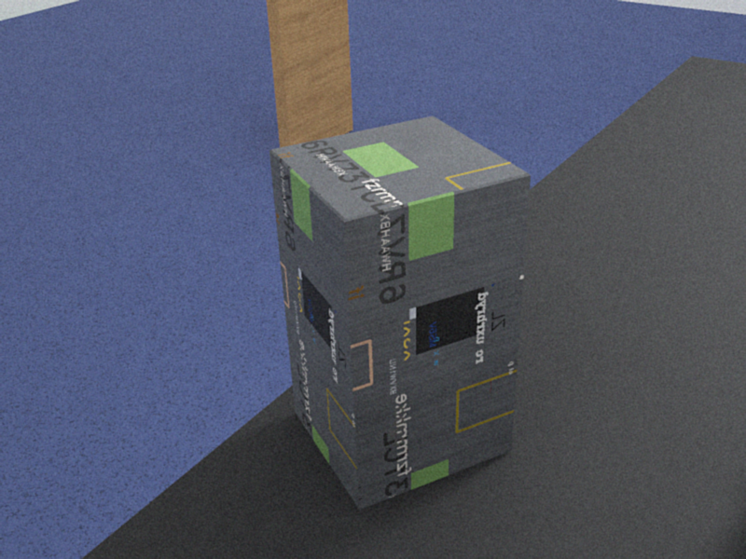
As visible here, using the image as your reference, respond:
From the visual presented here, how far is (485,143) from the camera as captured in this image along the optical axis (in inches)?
113.68

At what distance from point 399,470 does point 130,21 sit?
14.902 feet

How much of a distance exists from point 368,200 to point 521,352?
0.595ft

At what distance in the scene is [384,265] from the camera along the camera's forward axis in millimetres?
300

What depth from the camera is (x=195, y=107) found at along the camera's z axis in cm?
328.3

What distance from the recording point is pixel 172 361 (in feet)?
6.12

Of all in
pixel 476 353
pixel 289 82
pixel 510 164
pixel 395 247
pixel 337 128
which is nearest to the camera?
pixel 395 247

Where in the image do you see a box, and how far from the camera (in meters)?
(402, 300), 0.311 meters

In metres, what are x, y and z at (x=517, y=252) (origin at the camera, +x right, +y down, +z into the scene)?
(0.055, -0.011, 0.326)

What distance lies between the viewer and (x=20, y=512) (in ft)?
4.89

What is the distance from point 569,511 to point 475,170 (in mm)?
146

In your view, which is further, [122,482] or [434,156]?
[122,482]

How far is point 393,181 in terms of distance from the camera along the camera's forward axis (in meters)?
0.31

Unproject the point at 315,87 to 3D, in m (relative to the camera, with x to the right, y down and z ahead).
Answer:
(-0.187, -0.629, 2.778)

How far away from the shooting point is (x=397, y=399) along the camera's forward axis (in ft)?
1.09

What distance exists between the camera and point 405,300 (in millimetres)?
311

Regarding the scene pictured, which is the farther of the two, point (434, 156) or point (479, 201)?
point (434, 156)

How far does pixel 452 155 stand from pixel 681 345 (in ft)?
0.64
